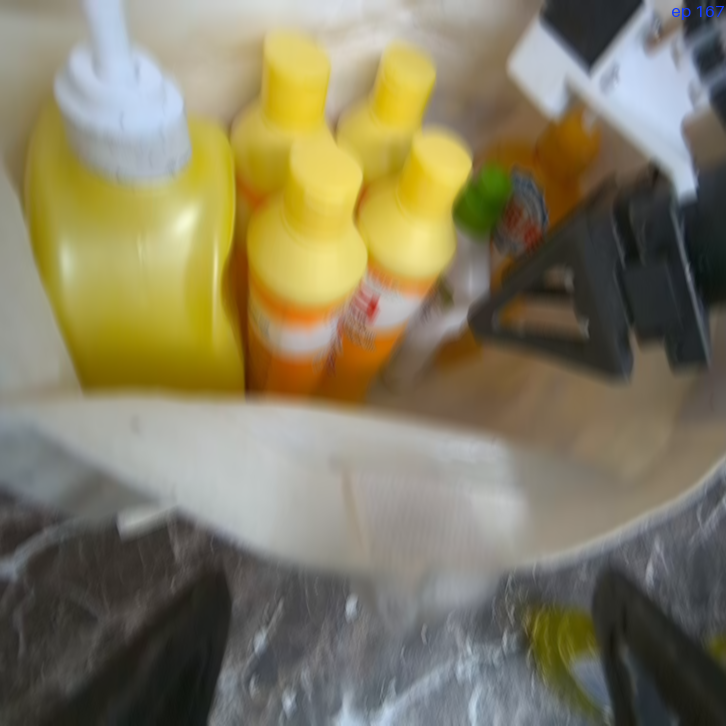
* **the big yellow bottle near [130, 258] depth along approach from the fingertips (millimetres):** 81
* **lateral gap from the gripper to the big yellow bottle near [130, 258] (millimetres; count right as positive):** -97
